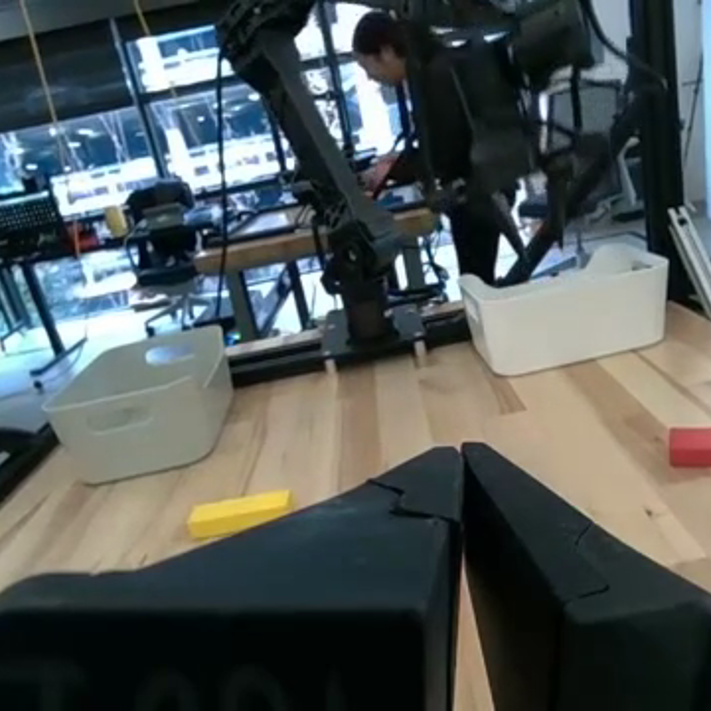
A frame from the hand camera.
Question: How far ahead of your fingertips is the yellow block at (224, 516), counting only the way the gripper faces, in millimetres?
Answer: 300

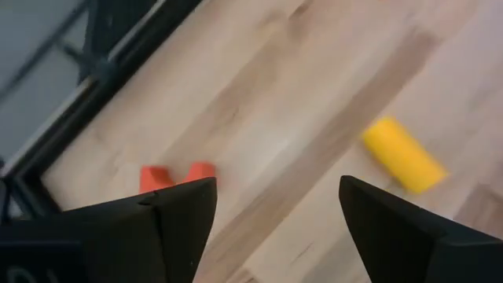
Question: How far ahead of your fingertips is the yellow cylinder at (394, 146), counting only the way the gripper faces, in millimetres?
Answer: 85

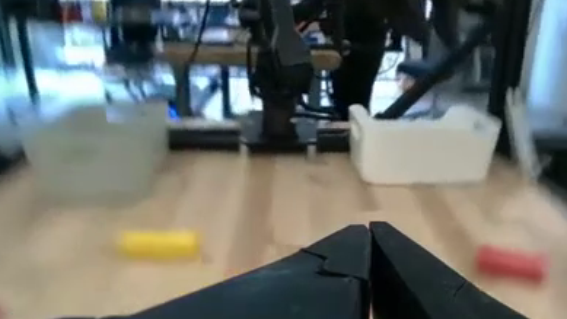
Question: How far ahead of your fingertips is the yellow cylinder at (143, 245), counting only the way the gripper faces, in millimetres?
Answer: 300

